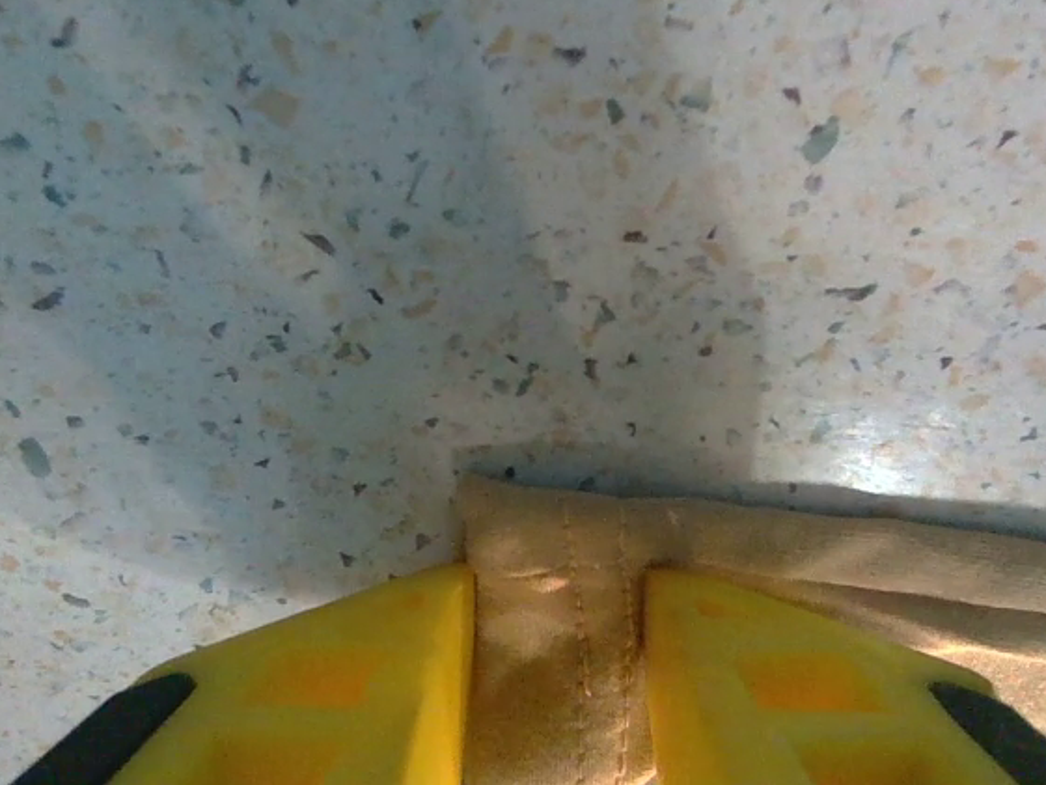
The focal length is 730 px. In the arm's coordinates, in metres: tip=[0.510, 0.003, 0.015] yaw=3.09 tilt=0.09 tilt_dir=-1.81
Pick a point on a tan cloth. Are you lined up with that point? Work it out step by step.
Tan cloth: at (1043, 618)
Where the gripper would land: (557, 604)
Gap right in the picture ~ 0.062 m
Gap up in the picture ~ -0.001 m
Picture right, in the arm's axes = (cos(yaw), sin(yaw)) = (cos(3.09), sin(3.09)) = (-0.999, 0.052)
Picture up, in the arm's axes = (-sin(yaw), cos(yaw)) = (-0.052, -0.999)
Move = gap right * picture right + gap up * picture up = 0.062 * (-0.999, 0.052) + (-0.001) * (-0.052, -0.999) = (-0.062, 0.004) m
Goal = tip + move = (0.510, 0.003) + (-0.062, 0.004) = (0.448, 0.007) m
Length of the move = sqrt((-0.062)**2 + 0.004**2) = 0.062 m
Lined up (within 0.02 m)? 0.062 >= 0.02, so no
